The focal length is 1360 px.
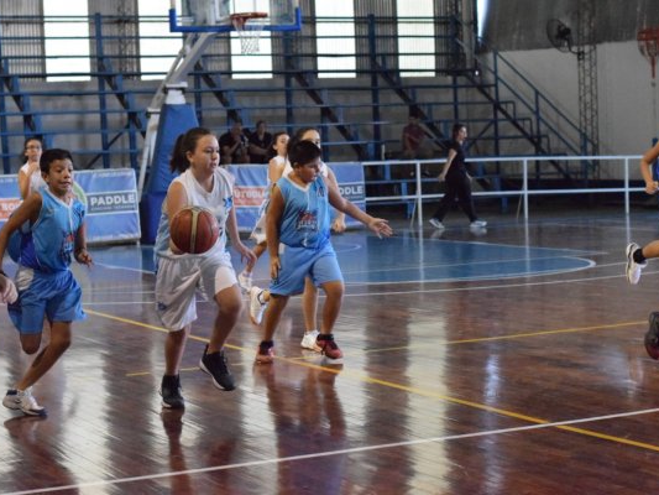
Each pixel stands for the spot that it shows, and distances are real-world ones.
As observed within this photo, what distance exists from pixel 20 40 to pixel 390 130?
8.16 meters

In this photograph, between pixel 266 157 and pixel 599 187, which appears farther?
pixel 599 187

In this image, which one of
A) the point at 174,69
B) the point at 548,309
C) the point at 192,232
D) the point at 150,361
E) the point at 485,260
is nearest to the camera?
the point at 192,232

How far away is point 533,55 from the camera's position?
99.1 ft

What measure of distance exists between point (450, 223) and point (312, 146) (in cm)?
1510

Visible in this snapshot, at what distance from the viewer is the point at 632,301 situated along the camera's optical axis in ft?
40.3

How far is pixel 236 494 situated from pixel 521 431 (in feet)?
5.86

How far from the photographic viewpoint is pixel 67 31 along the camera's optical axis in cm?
2693

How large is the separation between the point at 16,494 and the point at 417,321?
19.0 ft

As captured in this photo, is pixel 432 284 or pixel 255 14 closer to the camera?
pixel 432 284

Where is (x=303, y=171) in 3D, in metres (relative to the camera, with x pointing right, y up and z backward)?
(-0.18, 0.52, -9.27)

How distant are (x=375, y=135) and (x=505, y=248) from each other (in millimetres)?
11081

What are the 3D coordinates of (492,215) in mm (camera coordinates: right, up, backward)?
(3121, 603, -26066)

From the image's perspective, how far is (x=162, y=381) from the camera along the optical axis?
8.00m

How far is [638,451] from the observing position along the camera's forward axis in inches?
256

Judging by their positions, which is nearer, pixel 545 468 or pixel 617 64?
pixel 545 468

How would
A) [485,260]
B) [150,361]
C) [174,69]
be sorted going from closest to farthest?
[150,361], [485,260], [174,69]

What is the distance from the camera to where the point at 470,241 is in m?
19.7

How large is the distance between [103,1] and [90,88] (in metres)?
1.80

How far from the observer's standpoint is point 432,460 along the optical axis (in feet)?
21.1

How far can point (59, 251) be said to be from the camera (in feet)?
25.9

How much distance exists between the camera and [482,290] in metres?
13.5

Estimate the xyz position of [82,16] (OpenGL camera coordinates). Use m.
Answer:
(-4.70, 4.39, -25.96)
